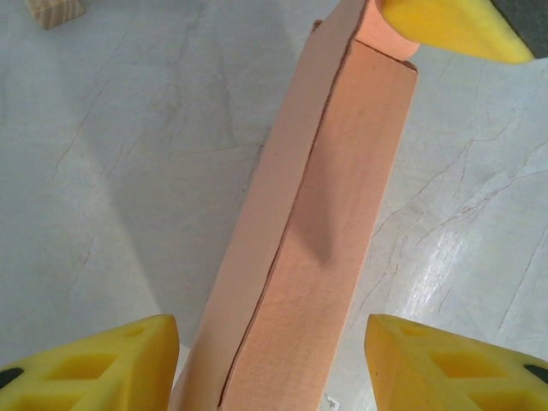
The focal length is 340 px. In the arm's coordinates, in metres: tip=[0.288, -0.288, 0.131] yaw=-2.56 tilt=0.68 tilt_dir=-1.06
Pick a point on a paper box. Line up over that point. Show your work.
Paper box: pixel (317, 231)
Spot straight below the gripper: (271, 332)
Error right in the picture: about 0.014 m
Error up in the picture: about 0.029 m
Picture right, in the arm's axes = (cos(yaw), sin(yaw)) = (cos(-2.56), sin(-2.56)) = (-0.836, -0.549)
Picture up, in the arm's axes = (-sin(yaw), cos(yaw)) = (0.549, -0.836)
Move = error right * picture right + error up * picture up = 0.014 * (-0.836, -0.549) + 0.029 * (0.549, -0.836) = (0.004, -0.032) m
New position = tip + move = (0.288, -0.288) + (0.004, -0.032) = (0.292, -0.320) m
Distance to move = sqrt(0.004^2 + (-0.032)^2) = 0.032 m
Lined up before moving (within 0.02 m)? 0.032 >= 0.02, so no
